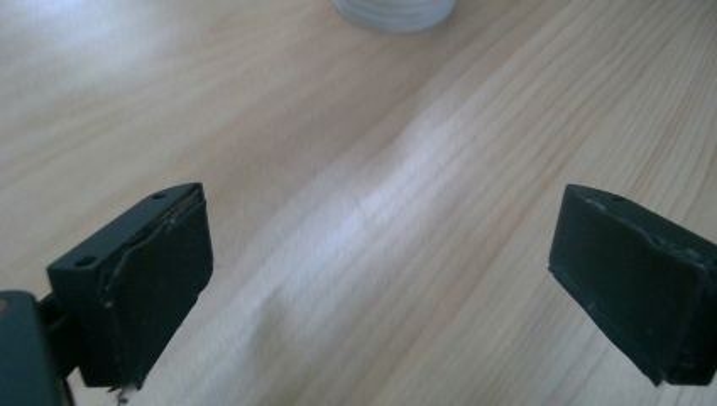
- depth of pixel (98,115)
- Roughly 165 mm.
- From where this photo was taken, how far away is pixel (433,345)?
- Roughly 125 mm.
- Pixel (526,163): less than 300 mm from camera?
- Yes.
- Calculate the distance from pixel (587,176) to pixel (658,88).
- Roughly 73 mm.
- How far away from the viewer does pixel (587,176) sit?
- Roughly 157 mm.
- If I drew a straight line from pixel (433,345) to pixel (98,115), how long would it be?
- Roughly 173 mm.
